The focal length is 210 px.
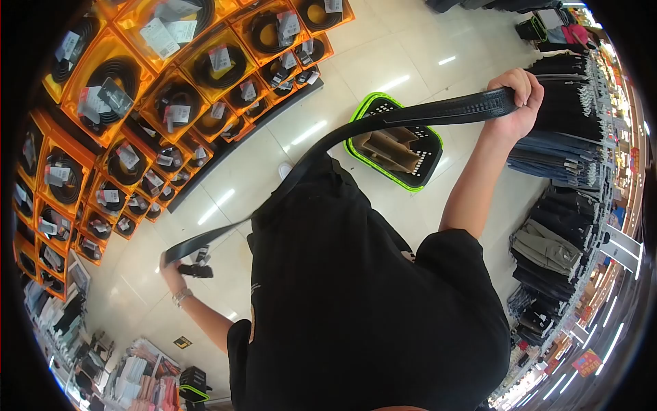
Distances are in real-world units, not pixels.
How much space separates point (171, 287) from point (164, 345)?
9.222 ft

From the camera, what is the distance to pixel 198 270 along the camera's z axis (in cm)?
54.3

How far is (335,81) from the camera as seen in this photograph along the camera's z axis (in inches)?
48.20

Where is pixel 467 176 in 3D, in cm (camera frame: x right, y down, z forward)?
(19.9, -5.8, 27.4)

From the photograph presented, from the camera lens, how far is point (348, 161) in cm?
145.2

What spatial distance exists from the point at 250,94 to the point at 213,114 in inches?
6.23

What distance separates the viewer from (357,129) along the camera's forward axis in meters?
0.383

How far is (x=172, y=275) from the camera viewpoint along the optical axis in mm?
404

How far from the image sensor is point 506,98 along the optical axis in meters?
0.162

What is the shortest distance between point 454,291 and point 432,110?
22.5cm

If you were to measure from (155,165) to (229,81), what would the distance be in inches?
20.04

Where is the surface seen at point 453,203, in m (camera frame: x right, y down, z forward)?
(0.199, -0.019, 0.320)

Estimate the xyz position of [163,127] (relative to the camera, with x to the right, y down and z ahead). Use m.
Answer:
(-0.455, -0.227, 0.380)

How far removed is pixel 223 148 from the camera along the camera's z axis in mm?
1164

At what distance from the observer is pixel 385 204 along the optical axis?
1.730 metres

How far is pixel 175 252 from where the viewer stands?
1.294ft
